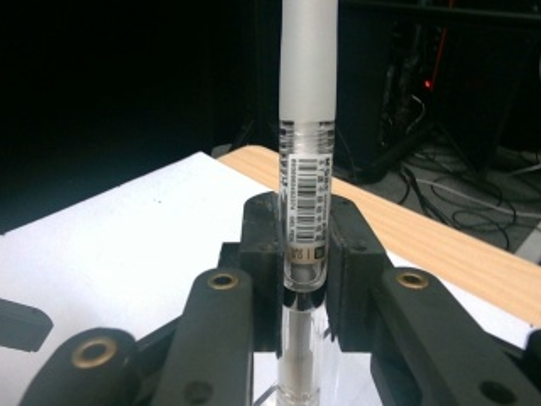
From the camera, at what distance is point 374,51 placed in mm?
1320

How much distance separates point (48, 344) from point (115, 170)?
0.672m

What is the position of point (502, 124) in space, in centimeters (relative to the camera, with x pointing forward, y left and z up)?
(129.0, -81.3, 27.6)

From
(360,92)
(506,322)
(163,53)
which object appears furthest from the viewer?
(360,92)

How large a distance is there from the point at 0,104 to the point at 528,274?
0.812 metres

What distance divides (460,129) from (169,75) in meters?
1.303

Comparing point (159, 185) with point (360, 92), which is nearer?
point (159, 185)

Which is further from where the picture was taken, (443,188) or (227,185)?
(443,188)

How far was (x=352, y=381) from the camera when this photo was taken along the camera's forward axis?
234mm

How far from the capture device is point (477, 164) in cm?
143.8

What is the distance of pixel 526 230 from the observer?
1316mm

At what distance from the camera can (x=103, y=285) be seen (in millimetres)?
306

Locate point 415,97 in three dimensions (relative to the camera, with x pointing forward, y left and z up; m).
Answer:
(1.787, -0.700, 0.513)

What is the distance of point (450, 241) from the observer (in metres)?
0.371

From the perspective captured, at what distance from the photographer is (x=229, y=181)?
440mm

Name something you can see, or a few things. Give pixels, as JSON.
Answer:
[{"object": "clear pen", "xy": [308, 188]}]

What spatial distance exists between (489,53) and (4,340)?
5.611 ft

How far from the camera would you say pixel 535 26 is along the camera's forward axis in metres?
0.792
